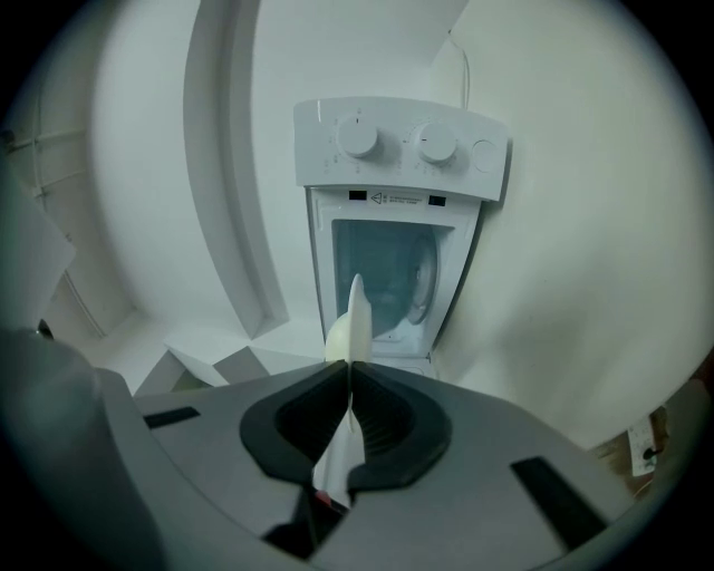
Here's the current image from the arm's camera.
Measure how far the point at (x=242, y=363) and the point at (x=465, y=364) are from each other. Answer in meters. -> ~0.945 meters
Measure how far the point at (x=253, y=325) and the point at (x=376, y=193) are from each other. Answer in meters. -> ~0.848 meters
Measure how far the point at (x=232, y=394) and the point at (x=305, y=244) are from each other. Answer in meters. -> ~0.604 meters
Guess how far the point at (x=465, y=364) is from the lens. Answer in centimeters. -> Maybe 23.6 centimeters.
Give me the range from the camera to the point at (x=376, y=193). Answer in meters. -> Estimated at 0.197 meters.
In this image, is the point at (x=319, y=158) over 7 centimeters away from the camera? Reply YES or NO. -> YES
